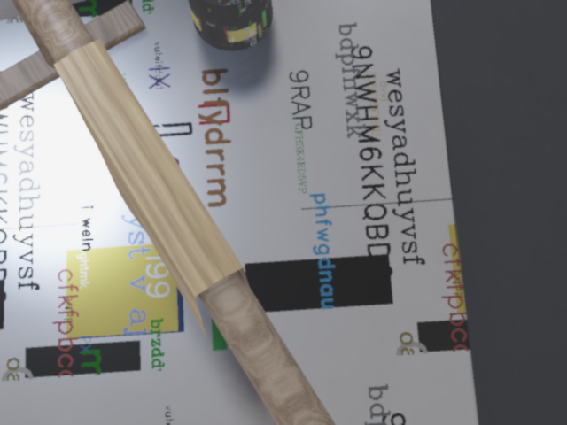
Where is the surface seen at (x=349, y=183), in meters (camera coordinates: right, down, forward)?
(0.058, -0.025, 0.983)

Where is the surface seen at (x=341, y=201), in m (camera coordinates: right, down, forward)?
(0.051, -0.010, 0.978)

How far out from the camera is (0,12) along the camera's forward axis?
1.026 m

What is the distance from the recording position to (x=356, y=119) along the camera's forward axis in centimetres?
100.0

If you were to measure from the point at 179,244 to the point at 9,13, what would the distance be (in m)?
0.473

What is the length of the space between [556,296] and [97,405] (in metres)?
0.912

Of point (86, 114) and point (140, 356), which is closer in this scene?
point (86, 114)

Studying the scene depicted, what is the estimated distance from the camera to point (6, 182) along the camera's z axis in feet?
3.258

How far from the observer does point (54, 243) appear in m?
0.975

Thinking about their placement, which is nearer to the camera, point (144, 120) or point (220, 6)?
point (144, 120)

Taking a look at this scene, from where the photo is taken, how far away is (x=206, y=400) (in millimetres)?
932

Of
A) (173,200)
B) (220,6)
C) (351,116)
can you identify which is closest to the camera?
(173,200)

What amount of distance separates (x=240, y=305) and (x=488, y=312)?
1066 mm

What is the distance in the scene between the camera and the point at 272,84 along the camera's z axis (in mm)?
1012

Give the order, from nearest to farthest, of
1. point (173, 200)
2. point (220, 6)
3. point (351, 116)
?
point (173, 200)
point (220, 6)
point (351, 116)

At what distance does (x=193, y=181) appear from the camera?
3.240ft

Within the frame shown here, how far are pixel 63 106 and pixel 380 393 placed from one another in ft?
1.248

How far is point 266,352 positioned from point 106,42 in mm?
475

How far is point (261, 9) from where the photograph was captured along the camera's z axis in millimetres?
969

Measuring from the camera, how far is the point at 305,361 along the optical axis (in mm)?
939

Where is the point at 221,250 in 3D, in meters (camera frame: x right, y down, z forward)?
(-0.036, 0.022, 0.647)

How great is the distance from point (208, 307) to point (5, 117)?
0.442m

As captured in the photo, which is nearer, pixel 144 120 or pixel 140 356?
pixel 144 120
